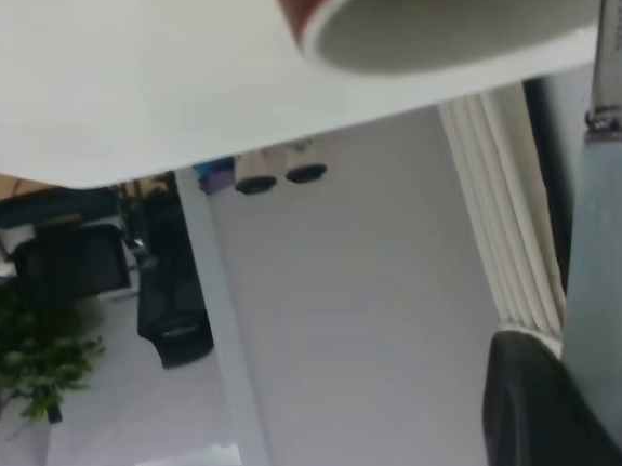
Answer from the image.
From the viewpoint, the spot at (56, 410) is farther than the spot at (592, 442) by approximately 4.9 m.
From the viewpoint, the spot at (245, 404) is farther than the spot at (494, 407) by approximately 1.4 m.
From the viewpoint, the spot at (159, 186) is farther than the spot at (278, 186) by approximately 1.8 m.
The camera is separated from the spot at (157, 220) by 3.4 m.
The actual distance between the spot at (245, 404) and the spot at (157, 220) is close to 2.0 m.
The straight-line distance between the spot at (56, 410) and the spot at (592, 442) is 5.4 m.
